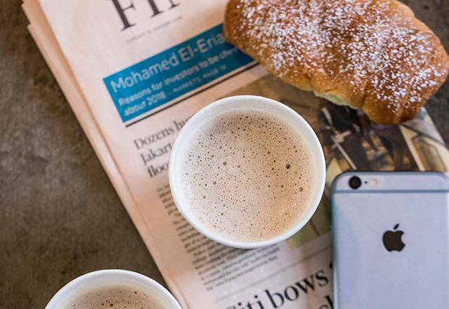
Question: So how far away from us is the cup rim at column 316, row 170 in this picture?
A) 89 centimeters
B) 43 centimeters
C) 21 centimeters
Answer: B)

Question: From where this photo was taken, how far away is the apple logo?
A) 20 centimeters
B) 31 centimeters
C) 47 centimeters
Answer: C)

Question: Estimate depth: the point at column 87, row 101.
A) 69 centimeters
B) 99 centimeters
C) 48 centimeters
Answer: C)

Question: How much distance separates the camera from the point at column 428, row 124?
A) 48 centimeters
B) 6 centimeters
C) 12 centimeters
D) 24 centimeters
Answer: A)

